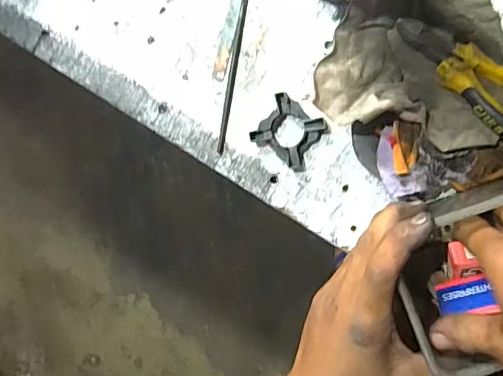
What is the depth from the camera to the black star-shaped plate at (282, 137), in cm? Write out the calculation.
Edges: (275, 94), (329, 132)
Real size across the view ≈ 5.9 cm
Apparent size = √((329 − 275)² + (132 − 94)²) = 66 px
Focal length ≈ 470 px
Depth = focal length × real size / apparent size = 470 × 5.9 / 66 = 42.0 cm
